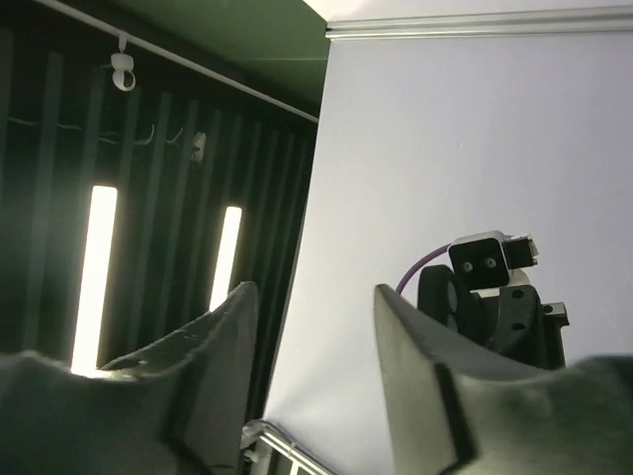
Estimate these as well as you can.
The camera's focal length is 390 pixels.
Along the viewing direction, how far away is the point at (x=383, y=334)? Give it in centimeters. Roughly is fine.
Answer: approximately 12 cm
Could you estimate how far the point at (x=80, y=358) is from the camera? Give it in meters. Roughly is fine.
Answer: approximately 1.84 m
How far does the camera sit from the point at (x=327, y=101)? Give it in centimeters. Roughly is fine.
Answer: approximately 94 cm
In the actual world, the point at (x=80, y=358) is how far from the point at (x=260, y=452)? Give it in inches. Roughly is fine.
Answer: approximately 68 in
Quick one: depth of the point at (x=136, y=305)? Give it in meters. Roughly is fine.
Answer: approximately 2.06 m
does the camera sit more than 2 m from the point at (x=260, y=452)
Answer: yep
